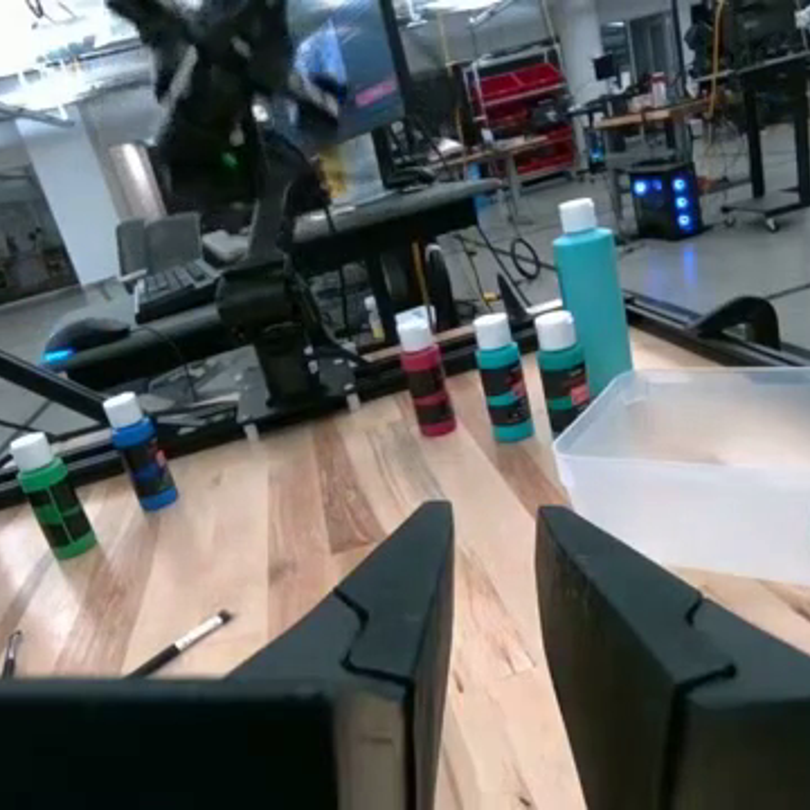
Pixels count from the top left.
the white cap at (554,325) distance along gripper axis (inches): 16.7
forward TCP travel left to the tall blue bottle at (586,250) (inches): 17.1
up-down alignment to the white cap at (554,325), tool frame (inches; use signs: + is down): 2.8
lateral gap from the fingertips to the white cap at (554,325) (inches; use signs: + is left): -3.1
